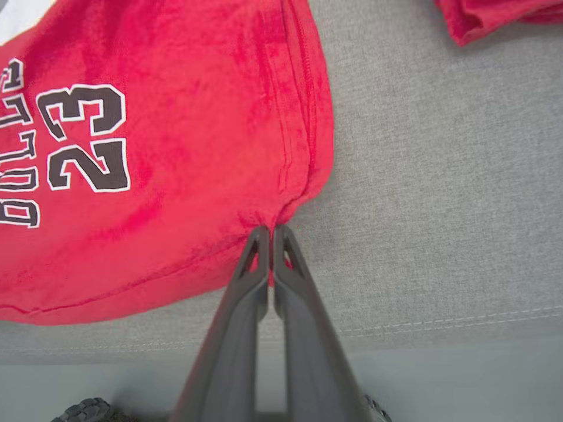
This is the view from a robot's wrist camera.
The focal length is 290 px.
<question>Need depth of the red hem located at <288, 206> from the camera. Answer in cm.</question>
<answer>16.1 cm</answer>
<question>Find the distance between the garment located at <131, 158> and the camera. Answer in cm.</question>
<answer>21.4 cm</answer>
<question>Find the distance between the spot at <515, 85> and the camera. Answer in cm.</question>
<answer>18.9 cm</answer>
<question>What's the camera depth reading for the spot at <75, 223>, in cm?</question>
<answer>21.2 cm</answer>
